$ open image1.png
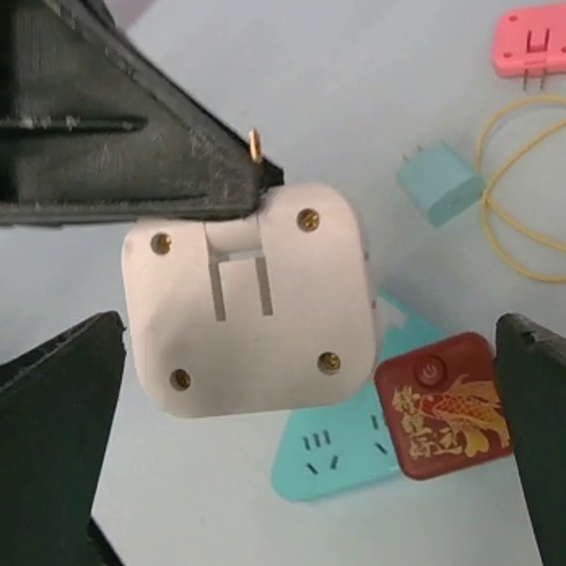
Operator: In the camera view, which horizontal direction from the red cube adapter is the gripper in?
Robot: left
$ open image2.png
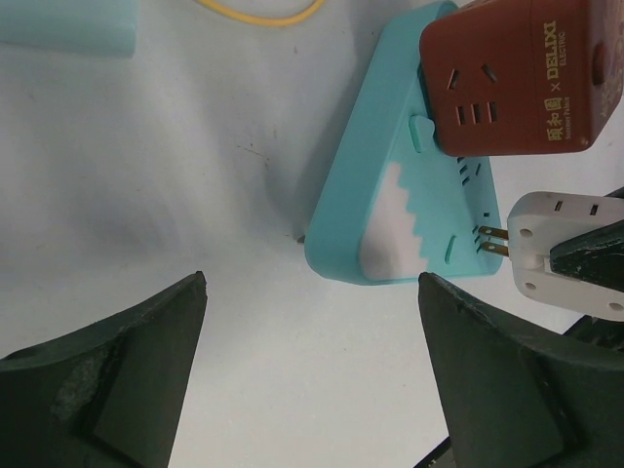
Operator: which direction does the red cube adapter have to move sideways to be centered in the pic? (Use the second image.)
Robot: left
